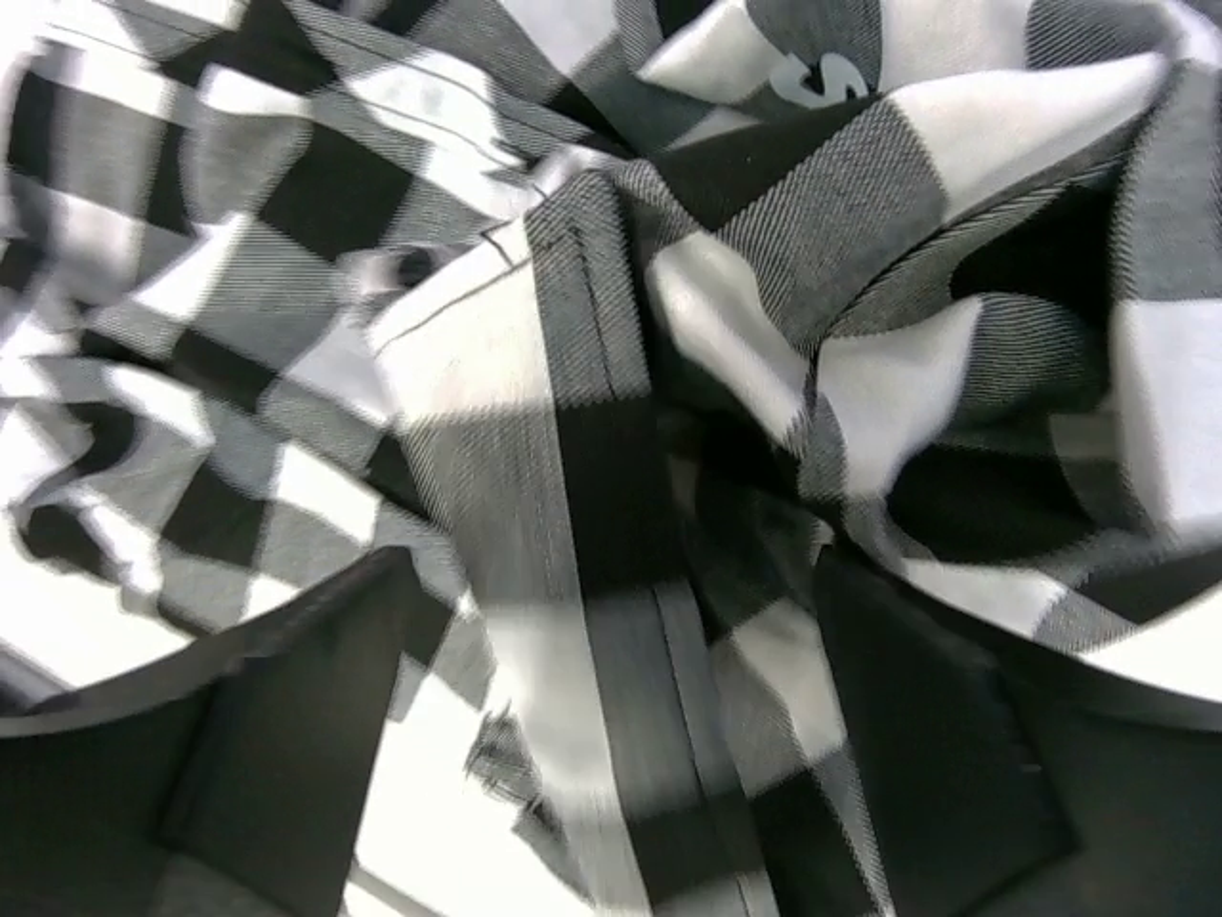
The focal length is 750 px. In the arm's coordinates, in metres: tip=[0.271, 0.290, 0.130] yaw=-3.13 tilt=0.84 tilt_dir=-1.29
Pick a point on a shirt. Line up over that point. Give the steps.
Shirt: pixel (711, 323)
Going straight down, the gripper lands at: (674, 523)
Error right in the image ≈ 0.020 m
Error up in the image ≈ 0.047 m
Image right, in the arm's axes = (cos(yaw), sin(yaw)) = (cos(-3.13), sin(-3.13)) = (-1.000, -0.012)
Image up, in the arm's axes = (-sin(yaw), cos(yaw)) = (0.012, -1.000)
Move = error right · image right + error up · image up = 0.020 · (-1.000, -0.012) + 0.047 · (0.012, -1.000) = (-0.019, -0.047) m
Goal = tip + move = (0.271, 0.290) + (-0.019, -0.047) = (0.252, 0.243) m
Distance to move = √((-0.019)² + (-0.047)²) = 0.051 m
Lined up before the move (within 0.02 m)? 0.051 ≥ 0.02, so no
